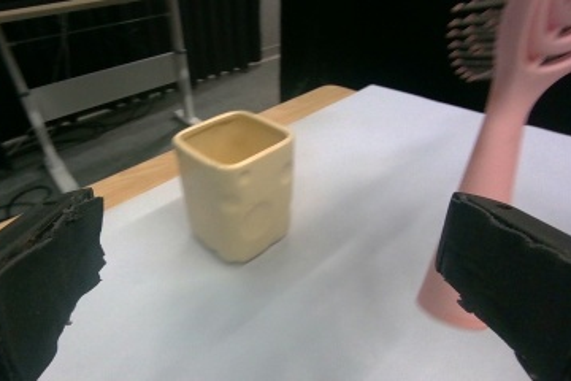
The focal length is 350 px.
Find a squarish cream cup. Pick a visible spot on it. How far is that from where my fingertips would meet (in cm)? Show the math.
Where the fingertips would meet: pixel (265, 213), depth ≈ 11.4 cm
Squarish cream cup: pixel (237, 186), depth ≈ 26.2 cm
Ahead = object depth - fingertip depth = 26.2 - 11.4 = 14.8 cm
Right of the fingertips ≈ -0.9 cm
Down from the fingertips ≈ -1.1 cm
Total distance = √(ahead² + right² + down²) = √(14.8² + (-0.9)² + (-1.1)²) = 14.9 cm
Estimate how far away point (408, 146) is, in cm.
46.9
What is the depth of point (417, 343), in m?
0.252
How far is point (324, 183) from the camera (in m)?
0.415
